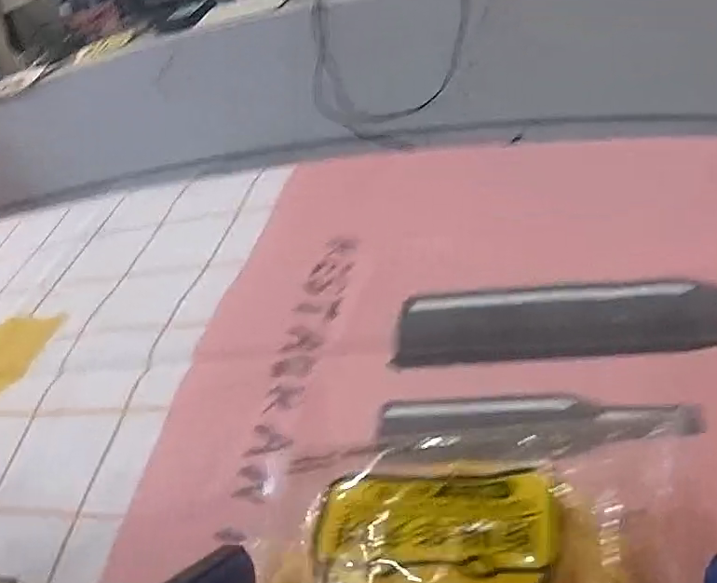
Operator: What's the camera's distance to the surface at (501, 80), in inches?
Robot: 51.2 in
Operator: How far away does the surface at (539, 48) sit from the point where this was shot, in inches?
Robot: 48.9 in
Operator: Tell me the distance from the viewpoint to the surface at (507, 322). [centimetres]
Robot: 23.2 cm
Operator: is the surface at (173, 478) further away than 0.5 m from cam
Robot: no
